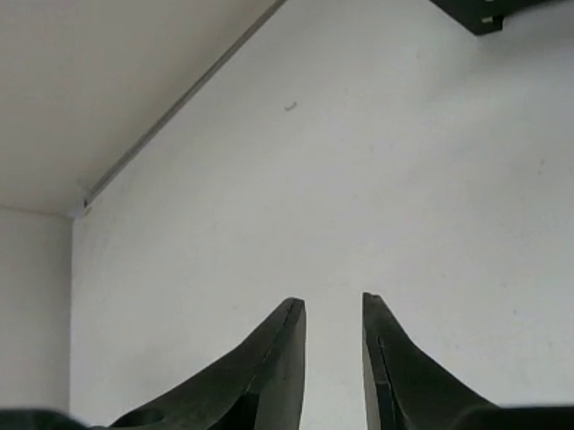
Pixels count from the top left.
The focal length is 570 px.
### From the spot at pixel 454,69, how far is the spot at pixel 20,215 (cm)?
77.4

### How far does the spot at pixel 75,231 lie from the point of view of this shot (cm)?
90.1

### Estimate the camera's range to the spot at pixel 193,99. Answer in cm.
68.3

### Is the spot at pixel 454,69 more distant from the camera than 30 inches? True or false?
false

